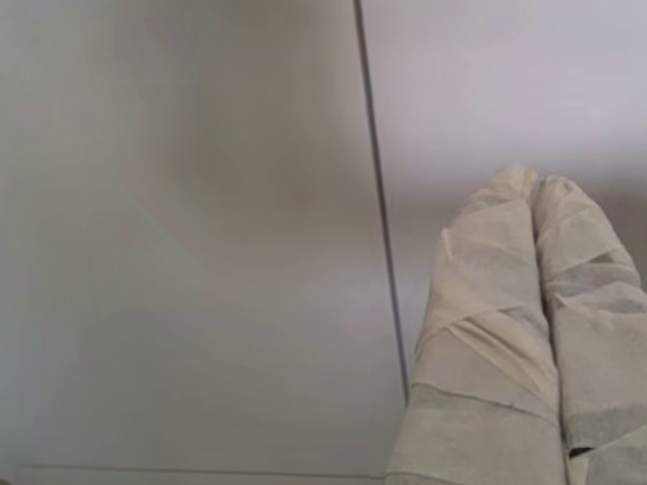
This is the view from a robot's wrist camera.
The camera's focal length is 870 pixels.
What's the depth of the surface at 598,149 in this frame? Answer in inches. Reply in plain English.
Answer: Seen from the camera, the surface at 598,149 lies at a depth of 21.6 inches.
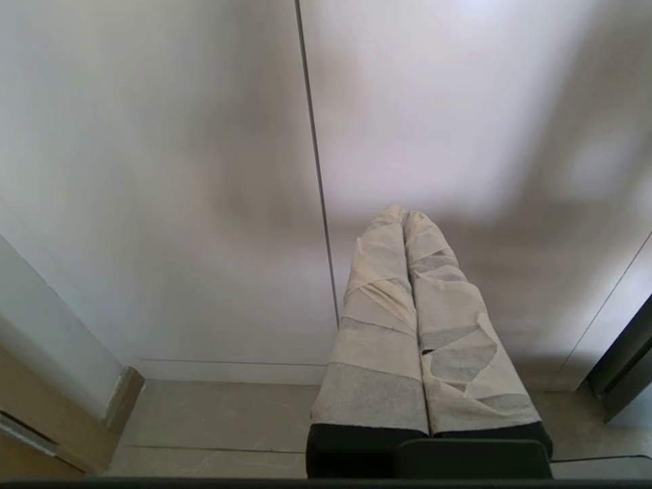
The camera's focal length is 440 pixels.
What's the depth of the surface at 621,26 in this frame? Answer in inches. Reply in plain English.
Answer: Seen from the camera, the surface at 621,26 lies at a depth of 15.1 inches.
